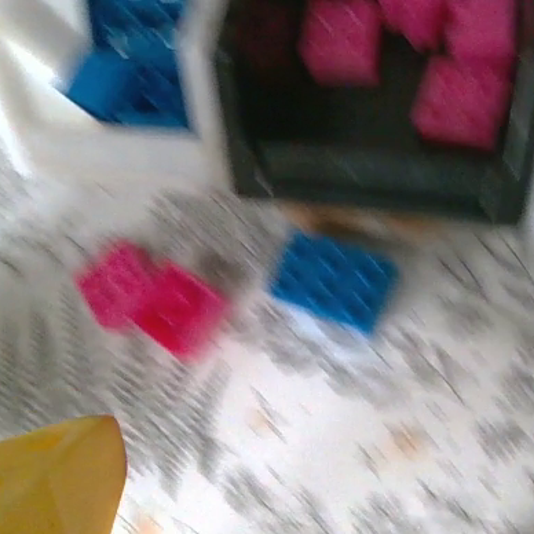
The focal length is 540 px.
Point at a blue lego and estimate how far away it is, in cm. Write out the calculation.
Location: (337, 281)
Edge pixels: (281, 261), (387, 300)
Size in the image = sqrt((387 - 281)**2 + (300 - 261)**2) = 113 px
Physical size ~ 4.8 cm
Depth = focal length * physical size / size in the image = 540 * 4.8 / 113 = 22.9 cm
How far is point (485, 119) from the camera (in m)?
0.22
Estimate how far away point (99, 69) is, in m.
0.27
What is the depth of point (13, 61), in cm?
24.6
